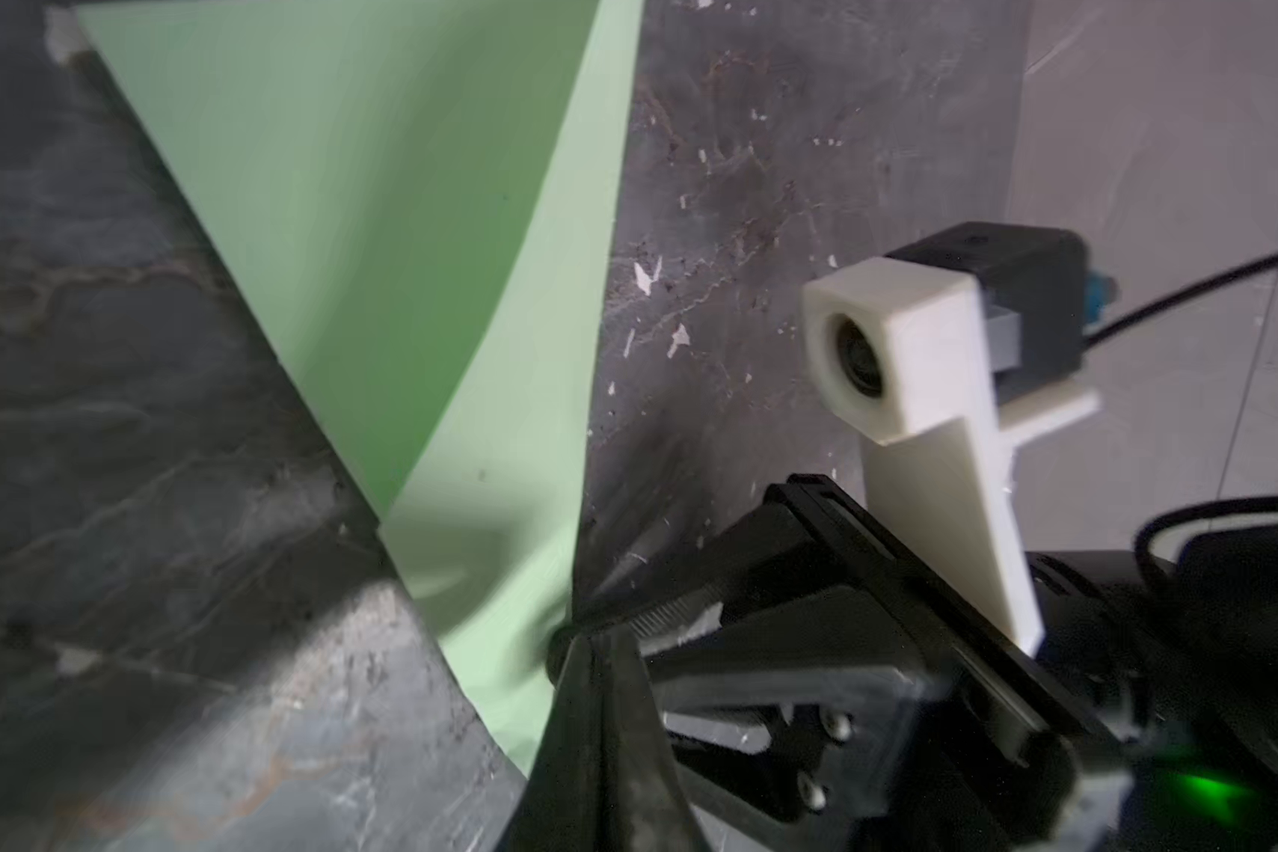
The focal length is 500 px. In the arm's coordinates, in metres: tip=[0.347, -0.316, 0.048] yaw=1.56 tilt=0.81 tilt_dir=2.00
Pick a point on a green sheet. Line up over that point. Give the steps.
Green sheet: at (388, 127)
Going straight down, the gripper lands at: (500, 593)
Gap right in the picture ≈ -0.022 m
Gap up in the picture ≈ 0.092 m
Picture right, in the arm's axes = (cos(yaw), sin(yaw)) = (cos(1.56), sin(1.56)) = (0.011, 1.000)
Picture up, in the arm's axes = (-sin(yaw), cos(yaw)) = (-1.000, 0.011)
Move = gap right × picture right + gap up × picture up = -0.022 × (0.011, 1.000) + 0.092 × (-1.000, 0.011) = (-0.092, -0.021) m
New position = tip + move = (0.347, -0.316) + (-0.092, -0.021) = (0.255, -0.337) m
Distance to move = √((-0.092)² + (-0.021)²) = 0.094 m
Lined up already (within 0.02 m)? 0.094 ≥ 0.02, so no
